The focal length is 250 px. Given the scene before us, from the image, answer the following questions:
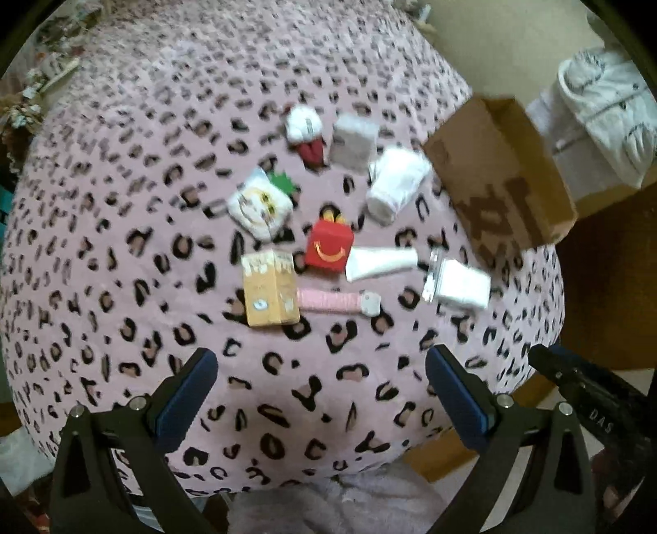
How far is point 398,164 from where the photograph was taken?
352 millimetres

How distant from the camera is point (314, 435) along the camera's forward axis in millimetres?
295

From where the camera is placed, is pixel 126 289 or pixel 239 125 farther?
pixel 239 125

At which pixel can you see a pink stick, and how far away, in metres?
(329, 300), 0.336 metres

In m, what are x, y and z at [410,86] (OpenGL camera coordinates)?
(0.214, 0.459, -0.460)

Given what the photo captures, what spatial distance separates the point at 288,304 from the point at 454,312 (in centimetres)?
26.8

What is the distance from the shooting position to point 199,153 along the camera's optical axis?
341 millimetres

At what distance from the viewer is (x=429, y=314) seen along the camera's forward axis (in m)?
0.362

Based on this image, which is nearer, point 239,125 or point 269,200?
point 269,200

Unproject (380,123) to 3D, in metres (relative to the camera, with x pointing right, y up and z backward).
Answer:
(0.109, 0.285, -0.406)

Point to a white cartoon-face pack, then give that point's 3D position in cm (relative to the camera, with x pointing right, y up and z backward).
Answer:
[261, 208], at (-8.1, 8.9, -32.1)

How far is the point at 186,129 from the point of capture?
346 millimetres

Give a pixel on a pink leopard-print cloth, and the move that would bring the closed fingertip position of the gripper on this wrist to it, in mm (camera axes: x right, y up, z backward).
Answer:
(164,123), offset (-293, 317, -211)

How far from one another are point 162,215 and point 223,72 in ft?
1.178

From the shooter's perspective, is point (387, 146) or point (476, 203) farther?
point (387, 146)

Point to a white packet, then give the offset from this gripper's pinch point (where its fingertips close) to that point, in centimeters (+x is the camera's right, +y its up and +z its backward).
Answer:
(460, 284), offset (21.8, 2.0, -22.5)

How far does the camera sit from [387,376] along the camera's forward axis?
0.334 m

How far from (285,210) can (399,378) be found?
0.287m

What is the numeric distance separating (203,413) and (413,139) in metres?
0.573

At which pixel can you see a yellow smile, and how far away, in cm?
(329,249), 31.9 cm

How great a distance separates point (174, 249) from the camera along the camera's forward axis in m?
0.312

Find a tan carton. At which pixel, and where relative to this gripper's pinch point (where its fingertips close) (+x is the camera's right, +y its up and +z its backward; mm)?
(269, 290), offset (-63, 17, -167)

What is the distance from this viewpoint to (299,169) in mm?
361
